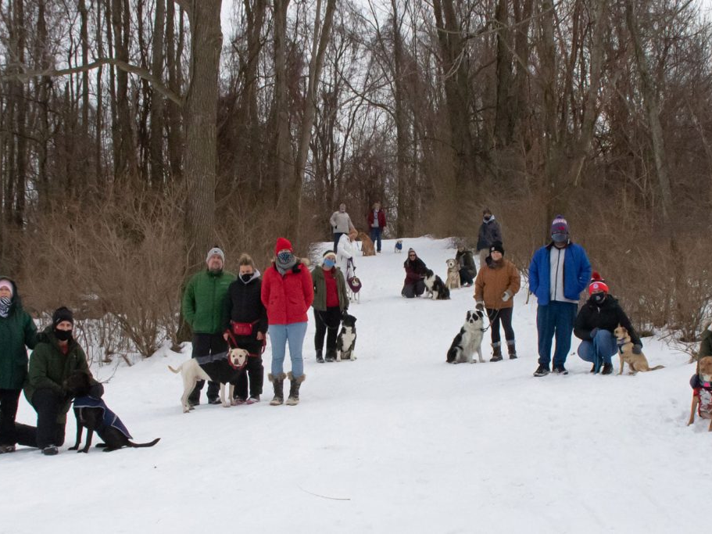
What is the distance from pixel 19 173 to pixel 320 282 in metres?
30.9

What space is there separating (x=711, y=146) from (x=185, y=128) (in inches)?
1201

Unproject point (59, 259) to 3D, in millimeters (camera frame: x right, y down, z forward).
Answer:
(-5437, -143, 28997)

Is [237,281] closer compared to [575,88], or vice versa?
[237,281]

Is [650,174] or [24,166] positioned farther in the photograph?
[24,166]

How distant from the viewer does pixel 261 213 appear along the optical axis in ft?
145

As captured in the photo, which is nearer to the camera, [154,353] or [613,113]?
[154,353]

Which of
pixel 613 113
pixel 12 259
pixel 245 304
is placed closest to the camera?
pixel 245 304

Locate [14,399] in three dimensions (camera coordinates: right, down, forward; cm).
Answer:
(-330, 127, 1524)

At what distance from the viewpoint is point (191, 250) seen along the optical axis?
27.8 metres

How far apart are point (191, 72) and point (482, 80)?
41.7 meters

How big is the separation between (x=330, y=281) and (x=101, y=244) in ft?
15.7

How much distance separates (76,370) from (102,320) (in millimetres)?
12482

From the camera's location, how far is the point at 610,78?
35814 mm

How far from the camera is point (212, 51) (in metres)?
26.7

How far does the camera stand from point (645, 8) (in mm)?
30175

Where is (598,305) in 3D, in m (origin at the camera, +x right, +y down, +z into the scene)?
(2.84, 0.45, 18.50)

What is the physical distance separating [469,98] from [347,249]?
25.8 metres

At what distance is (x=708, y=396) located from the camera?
518 inches

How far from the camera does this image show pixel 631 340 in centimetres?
1786

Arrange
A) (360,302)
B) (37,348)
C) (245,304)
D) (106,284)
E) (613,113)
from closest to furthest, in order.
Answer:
(37,348) < (245,304) < (106,284) < (360,302) < (613,113)

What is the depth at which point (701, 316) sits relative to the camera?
74.5 feet

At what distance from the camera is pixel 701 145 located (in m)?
55.2
